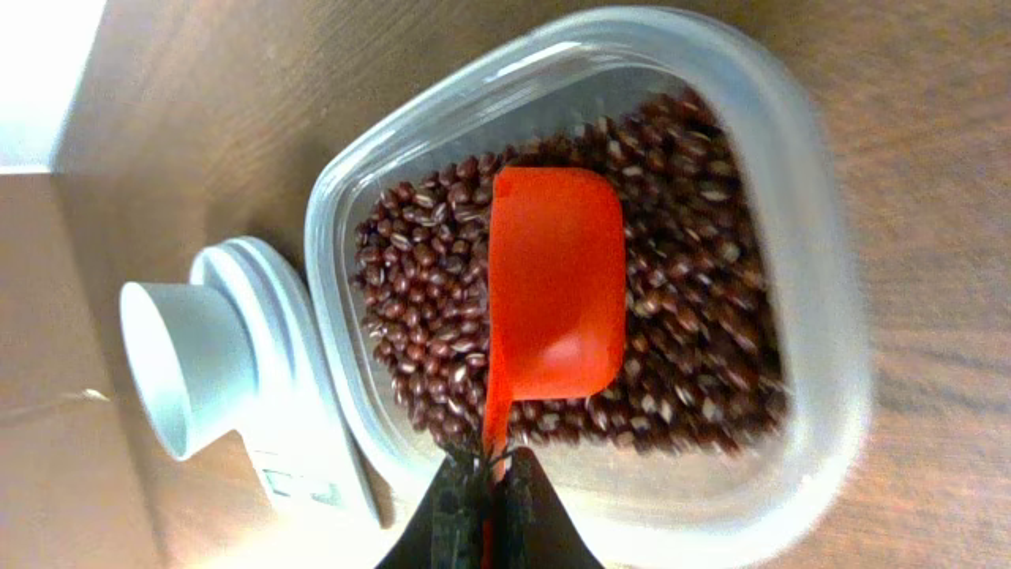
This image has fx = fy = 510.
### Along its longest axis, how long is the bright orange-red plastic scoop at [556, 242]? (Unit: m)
0.057 meters.

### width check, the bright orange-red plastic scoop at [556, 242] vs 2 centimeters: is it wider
yes

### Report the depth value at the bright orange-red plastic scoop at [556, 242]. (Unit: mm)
It's roughly 122 millimeters from the lens.

